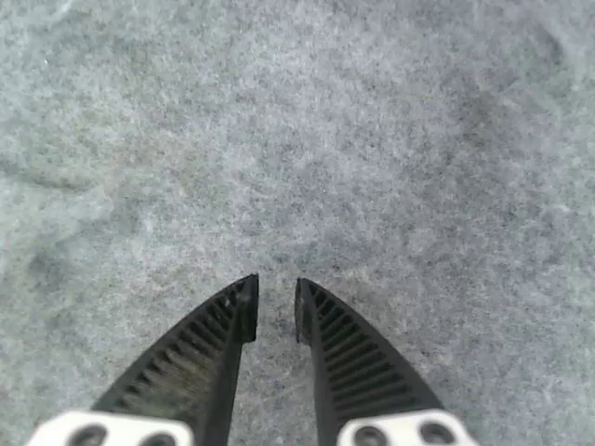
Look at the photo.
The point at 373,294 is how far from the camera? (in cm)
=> 14.1
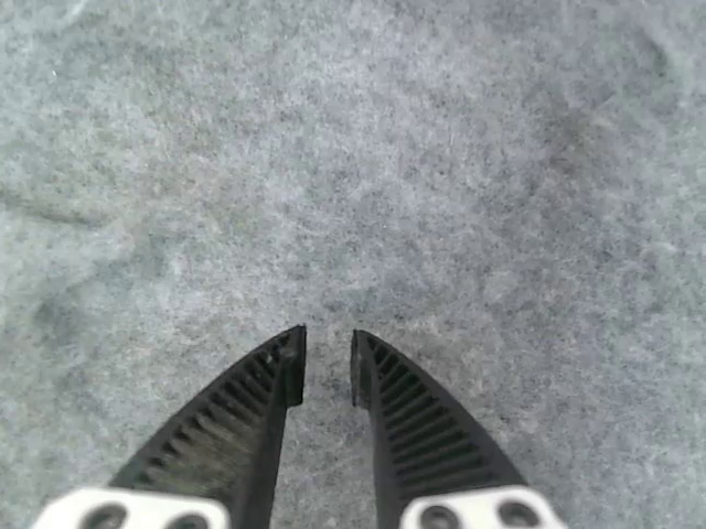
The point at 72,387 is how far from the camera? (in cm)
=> 13.1
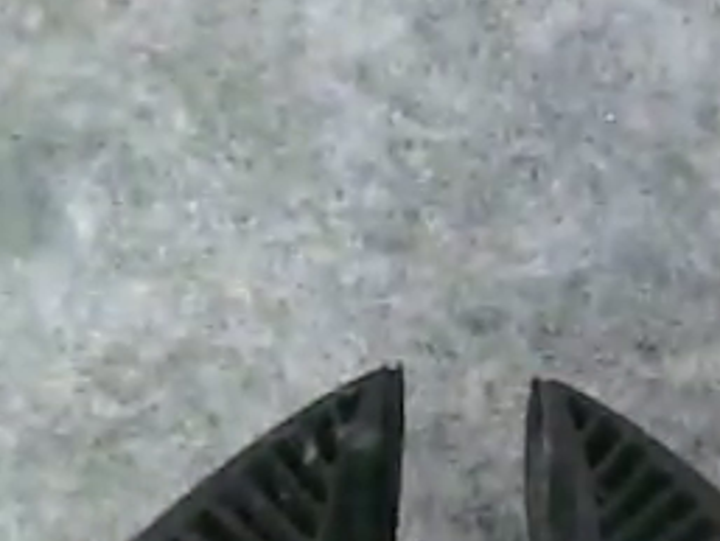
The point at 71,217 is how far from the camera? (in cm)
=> 14.4
